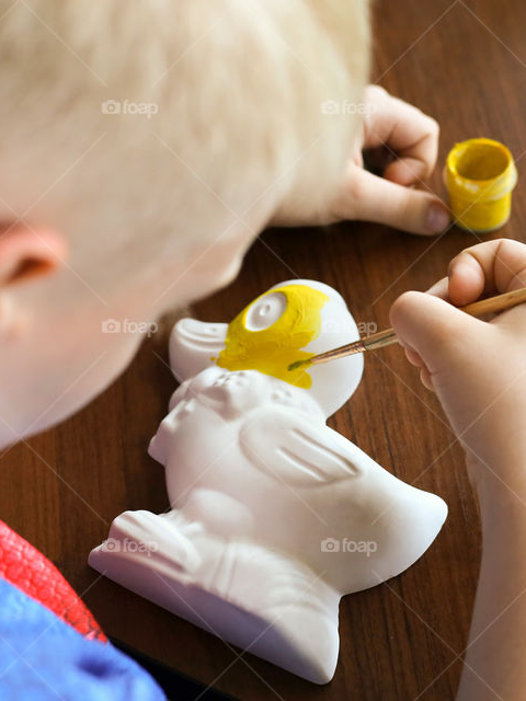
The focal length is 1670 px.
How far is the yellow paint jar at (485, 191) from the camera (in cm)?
63.9
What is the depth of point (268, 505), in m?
0.56
